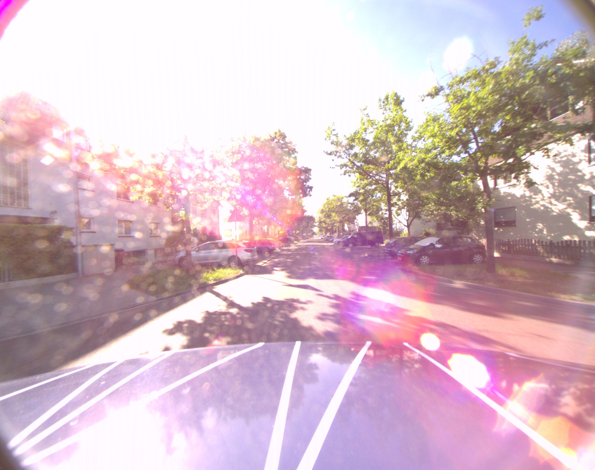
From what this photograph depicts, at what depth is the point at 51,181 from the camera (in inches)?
459

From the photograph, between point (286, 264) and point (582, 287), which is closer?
point (582, 287)

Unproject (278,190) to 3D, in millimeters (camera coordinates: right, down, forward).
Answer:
(-2314, -5379, 24113)

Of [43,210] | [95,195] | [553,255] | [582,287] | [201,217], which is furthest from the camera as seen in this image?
[201,217]

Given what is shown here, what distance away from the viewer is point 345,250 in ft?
77.8

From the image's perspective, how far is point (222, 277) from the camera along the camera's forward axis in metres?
8.59

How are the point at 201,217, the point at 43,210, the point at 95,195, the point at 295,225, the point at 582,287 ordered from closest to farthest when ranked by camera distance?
the point at 582,287, the point at 43,210, the point at 95,195, the point at 201,217, the point at 295,225

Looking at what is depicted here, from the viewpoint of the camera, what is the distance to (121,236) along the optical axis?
53.3ft

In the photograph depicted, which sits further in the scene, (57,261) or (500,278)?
(57,261)

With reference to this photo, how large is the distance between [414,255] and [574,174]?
30.5 feet

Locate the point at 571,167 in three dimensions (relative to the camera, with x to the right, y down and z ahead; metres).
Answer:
(14.09, -3.62, 10.79)

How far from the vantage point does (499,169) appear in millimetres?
7051

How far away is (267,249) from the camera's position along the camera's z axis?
20.0m

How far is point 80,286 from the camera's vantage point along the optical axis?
24.3ft

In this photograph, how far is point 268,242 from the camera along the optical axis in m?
20.2

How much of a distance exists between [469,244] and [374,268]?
15.7 ft

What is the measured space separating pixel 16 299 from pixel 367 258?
1634cm

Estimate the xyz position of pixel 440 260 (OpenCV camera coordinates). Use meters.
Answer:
(6.95, 1.12, 10.25)

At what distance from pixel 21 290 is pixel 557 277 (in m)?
17.9

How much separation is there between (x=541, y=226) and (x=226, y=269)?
18.1 m

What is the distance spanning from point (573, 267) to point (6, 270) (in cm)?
2076

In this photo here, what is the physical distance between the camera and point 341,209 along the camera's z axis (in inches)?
1591

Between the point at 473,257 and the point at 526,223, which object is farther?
the point at 526,223
